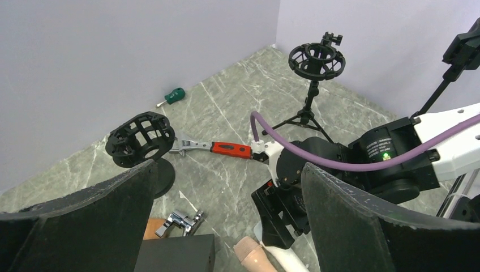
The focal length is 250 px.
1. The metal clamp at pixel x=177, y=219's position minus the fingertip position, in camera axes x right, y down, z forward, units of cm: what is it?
(-11.9, 14.8, 34.3)
